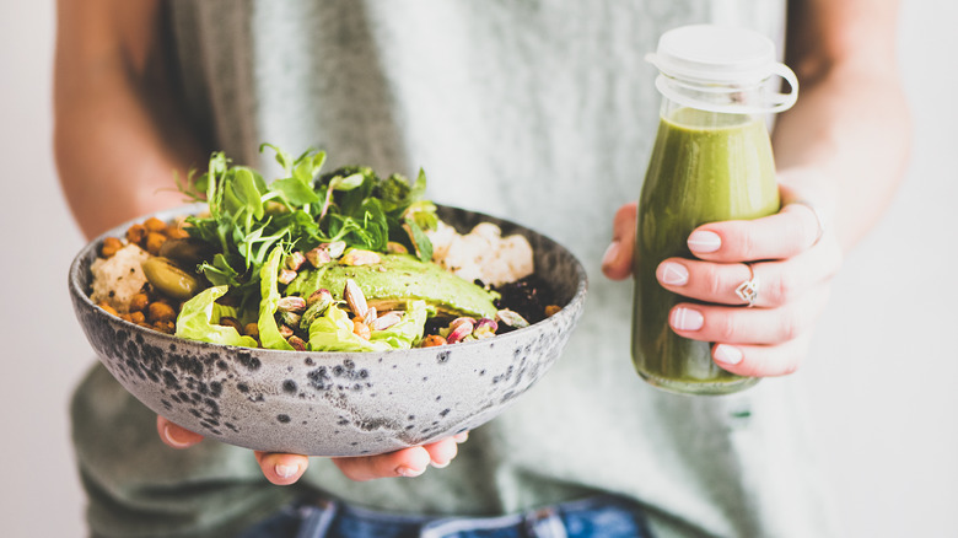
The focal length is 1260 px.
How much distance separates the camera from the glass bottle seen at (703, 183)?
Somewhere near 58.9 cm.
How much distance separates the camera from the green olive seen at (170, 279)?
Somewhere near 53.6 cm.
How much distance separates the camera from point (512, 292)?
Somewhere near 59.4 cm.
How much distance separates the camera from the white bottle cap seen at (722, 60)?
Somewhere near 55.6 cm.
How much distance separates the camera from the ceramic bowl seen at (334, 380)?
Somewhere near 48.6 cm.
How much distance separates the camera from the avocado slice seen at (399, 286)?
Somewhere near 54.0 cm.
